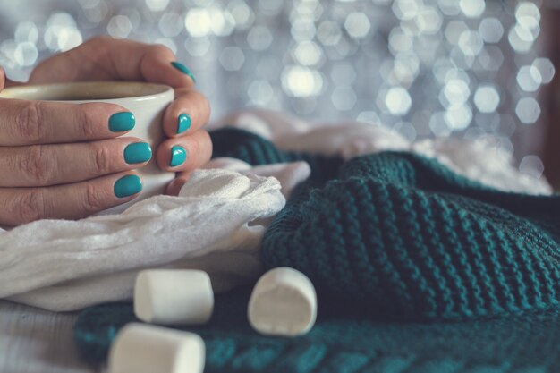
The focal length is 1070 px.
sensor-to-point (76, 199) distance (metres) ... 0.447
point-to-point distance the white marshmallow seen at (173, 296)–point (364, 250) (metres) ... 0.071
distance point (76, 199) to point (9, 248) (metres) ... 0.052
the white marshmallow seen at (173, 296) depth from viewpoint (metres) ... 0.377
point (364, 250) camera distance (metres) ... 0.389
